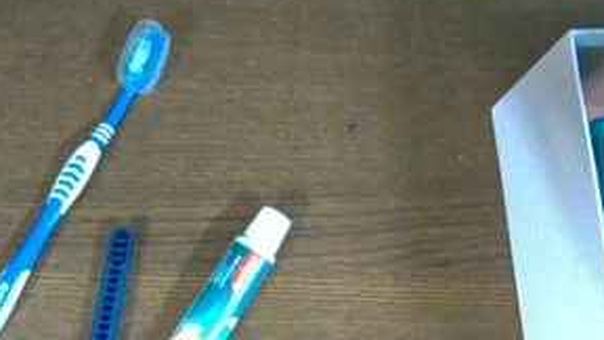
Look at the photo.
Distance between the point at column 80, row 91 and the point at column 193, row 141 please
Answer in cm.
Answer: 6.7 cm
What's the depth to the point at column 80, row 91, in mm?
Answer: 362 mm
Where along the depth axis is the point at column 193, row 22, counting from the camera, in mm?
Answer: 379 mm
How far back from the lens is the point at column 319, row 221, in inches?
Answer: 13.9 in
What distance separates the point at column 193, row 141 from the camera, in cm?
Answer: 35.9 cm
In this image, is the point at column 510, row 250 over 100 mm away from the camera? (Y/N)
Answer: Y
